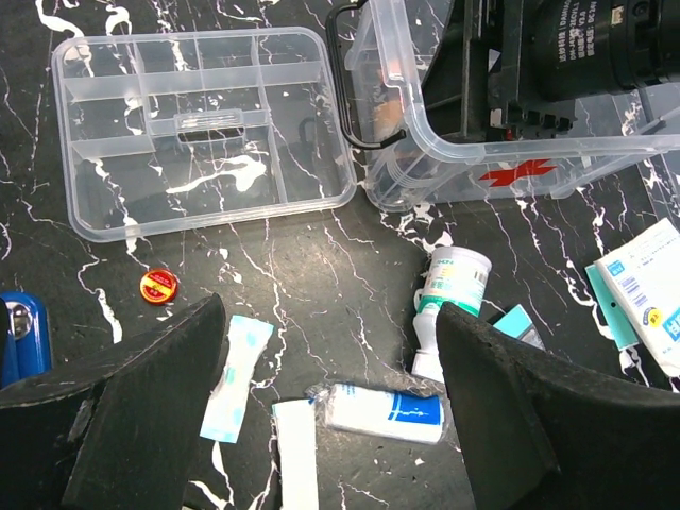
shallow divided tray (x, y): (214, 218)
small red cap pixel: (159, 284)
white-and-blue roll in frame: yes
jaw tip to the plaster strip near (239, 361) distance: 171 millimetres
